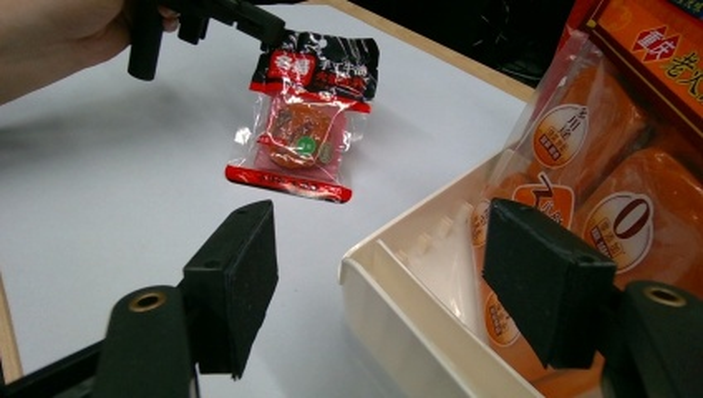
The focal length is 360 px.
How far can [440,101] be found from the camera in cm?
42.3

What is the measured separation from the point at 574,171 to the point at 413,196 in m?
0.149

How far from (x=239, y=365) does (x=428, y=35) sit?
1.744 meters

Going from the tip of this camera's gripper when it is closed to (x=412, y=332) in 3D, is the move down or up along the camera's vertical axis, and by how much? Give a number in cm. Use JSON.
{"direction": "down", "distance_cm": 4.8}

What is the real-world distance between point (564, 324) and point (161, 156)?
353 millimetres

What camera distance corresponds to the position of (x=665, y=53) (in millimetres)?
150

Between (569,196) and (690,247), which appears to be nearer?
(690,247)

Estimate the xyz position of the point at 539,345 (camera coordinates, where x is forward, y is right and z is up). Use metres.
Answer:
(0.076, 0.040, -0.031)

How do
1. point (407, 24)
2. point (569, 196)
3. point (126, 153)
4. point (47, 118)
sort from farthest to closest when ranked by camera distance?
point (407, 24) > point (47, 118) > point (126, 153) > point (569, 196)

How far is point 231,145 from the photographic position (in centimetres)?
35.4

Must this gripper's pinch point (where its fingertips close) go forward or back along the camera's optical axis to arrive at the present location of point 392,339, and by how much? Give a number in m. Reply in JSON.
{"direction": "forward", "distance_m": 0.056}

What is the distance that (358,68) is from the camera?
0.328 metres

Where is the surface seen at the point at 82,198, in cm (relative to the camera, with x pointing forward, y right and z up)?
(30.0, -22.6, 0.1)

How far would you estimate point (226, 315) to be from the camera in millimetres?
68

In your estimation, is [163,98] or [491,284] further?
[163,98]

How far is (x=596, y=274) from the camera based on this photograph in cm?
6.6

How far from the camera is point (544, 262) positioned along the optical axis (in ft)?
0.245

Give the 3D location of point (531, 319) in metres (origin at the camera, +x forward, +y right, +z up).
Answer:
(0.080, 0.040, -0.027)

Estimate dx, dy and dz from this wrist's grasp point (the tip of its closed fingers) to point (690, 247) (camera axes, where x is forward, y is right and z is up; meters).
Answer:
(0.007, 0.105, -0.010)

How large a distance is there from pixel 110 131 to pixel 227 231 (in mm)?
359

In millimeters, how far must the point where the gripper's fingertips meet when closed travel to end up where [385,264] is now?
103

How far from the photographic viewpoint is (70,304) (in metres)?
0.238

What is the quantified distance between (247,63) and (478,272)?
0.386 m

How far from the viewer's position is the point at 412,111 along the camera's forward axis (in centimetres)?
40.7

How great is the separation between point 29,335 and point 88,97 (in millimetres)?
282

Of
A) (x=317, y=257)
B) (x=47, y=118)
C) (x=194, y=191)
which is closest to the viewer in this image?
(x=317, y=257)

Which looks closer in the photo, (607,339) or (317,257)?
(607,339)
